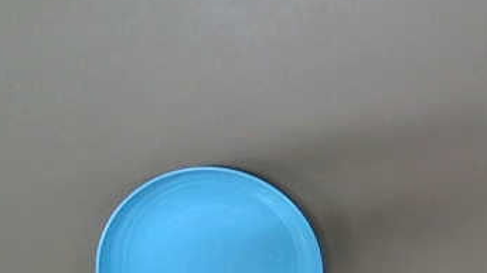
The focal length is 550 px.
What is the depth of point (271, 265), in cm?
50.0
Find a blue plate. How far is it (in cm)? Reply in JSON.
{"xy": [211, 263], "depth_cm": 49.9}
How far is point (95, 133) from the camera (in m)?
0.474
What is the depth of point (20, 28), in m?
0.452
